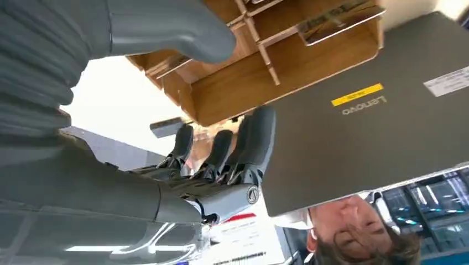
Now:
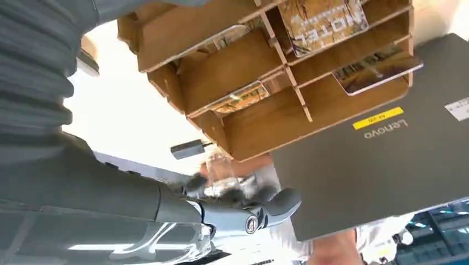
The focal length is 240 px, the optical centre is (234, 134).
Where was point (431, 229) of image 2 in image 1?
[420, 226]
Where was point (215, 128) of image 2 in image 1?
[181, 91]
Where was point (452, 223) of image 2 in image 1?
[441, 221]
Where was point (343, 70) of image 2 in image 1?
[307, 23]
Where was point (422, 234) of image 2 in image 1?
[412, 231]
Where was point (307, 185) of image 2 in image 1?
[282, 161]
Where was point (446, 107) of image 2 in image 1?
[424, 83]
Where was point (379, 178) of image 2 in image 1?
[354, 153]
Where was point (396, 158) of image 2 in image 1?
[372, 134]
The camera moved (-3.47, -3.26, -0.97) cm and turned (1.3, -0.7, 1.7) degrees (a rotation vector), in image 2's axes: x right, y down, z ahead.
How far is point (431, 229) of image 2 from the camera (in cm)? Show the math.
In image 1: (420, 226)
Lens distortion: small
Corrected for the turn = (420, 226) rotated by (-1.3, 0.7, -1.7) degrees = (429, 228)
Parallax in x = 429 - 431 = -2 px, too small to triangulate
Depth by eye: about 459.0 cm
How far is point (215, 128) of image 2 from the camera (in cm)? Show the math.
In image 1: (181, 91)
Lens distortion: small
Corrected for the turn = (181, 91) rotated by (-1.3, 0.7, -1.7) degrees = (183, 98)
Parallax in x = 183 - 215 = -32 px
Pixels from centre = 183 - 234 = -51 px
Depth = (focal length * move right - pixels from centre * move ahead) / parallax = (240 * (-3.47) - (-51) * (-0.97)) / (-32) = (-832.8 - 49.47) / (-32) = -882.27 / (-32) = 27.6 cm
